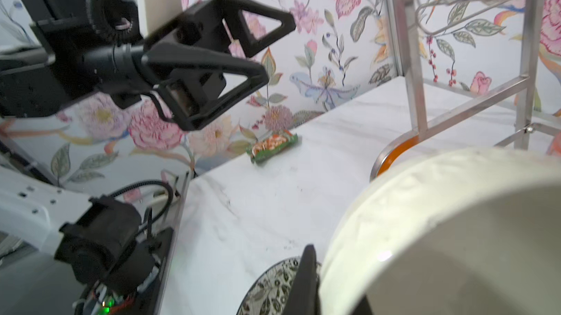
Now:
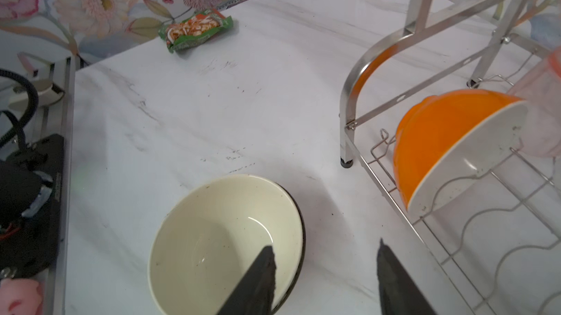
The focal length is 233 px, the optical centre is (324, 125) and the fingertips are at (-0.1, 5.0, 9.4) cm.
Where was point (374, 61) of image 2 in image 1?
[389, 155]
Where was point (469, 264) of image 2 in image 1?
out of view
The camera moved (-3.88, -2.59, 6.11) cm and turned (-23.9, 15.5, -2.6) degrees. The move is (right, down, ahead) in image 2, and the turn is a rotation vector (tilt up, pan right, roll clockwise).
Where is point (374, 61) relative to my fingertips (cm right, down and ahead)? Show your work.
In image 1: (389, 155)
Lens distortion: small
Corrected for the turn = (389, 155) rotated by (23.9, -15.5, 2.6) degrees = (325, 57)
Disparity in x = 325 - 374 = -49 px
Pixels from centre = 325 - 324 = 1 px
Depth = (focal length * move right - pixels from centre * move ahead) / disparity = (233 * (-3.88) - 1 * 6.11) / (-49) = (-904.04 - 6.11) / (-49) = -910.15 / (-49) = 18.6 cm
Right of the camera ~ 4.0 cm
Down from the camera ~ -4.8 cm
From the fingertips = (right, down, depth) - fingertips = (4.0, -4.8, 18.6) - (-0.1, 5.0, 9.4) = (4.1, -9.8, 9.2) cm
Would closing now pinch that exact spot? no
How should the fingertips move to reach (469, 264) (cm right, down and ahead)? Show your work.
In image 1: out of view, so can't triangulate
Estimated depth ~ 23.2 cm
Right of the camera ~ 14.6 cm
Down from the camera ~ 13.0 cm
From the fingertips = (right, down, depth) - fingertips = (14.6, 13.0, 23.2) - (-0.1, 5.0, 9.4) = (14.7, 8.0, 13.8) cm
Would closing now pinch that exact spot? no
